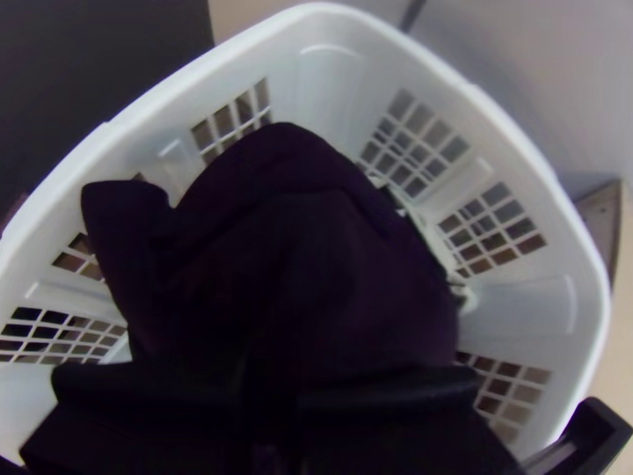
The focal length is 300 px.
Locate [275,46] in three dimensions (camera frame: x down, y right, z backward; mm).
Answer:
(-158, -27, -213)

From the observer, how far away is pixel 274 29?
0.665 ft

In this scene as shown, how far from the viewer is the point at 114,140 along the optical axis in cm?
15.6

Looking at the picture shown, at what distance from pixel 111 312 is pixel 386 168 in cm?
35.2

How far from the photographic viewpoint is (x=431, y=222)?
35.0cm

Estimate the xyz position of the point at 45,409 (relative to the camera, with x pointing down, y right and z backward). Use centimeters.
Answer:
(18.7, -27.7, -18.3)

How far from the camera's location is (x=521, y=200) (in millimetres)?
229

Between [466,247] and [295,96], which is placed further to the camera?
[466,247]

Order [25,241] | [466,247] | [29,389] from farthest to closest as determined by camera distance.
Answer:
1. [466,247]
2. [29,389]
3. [25,241]

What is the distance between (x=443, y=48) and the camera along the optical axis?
40.2cm

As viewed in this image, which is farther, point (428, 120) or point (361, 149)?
point (361, 149)

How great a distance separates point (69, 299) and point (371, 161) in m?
0.351

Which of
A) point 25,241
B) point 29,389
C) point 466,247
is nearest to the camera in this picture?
point 25,241

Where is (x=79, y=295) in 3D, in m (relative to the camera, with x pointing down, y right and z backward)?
(0.052, -0.210, -0.208)

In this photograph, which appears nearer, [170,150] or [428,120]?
[170,150]

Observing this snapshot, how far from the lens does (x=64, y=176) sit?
14.2cm

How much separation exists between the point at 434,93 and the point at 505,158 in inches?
3.21

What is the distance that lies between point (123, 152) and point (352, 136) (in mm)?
237

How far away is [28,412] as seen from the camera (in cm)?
15.9

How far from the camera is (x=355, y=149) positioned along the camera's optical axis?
34.2 cm

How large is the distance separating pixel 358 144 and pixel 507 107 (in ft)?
0.981

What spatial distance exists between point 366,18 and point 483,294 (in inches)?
13.02

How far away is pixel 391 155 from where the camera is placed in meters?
0.316
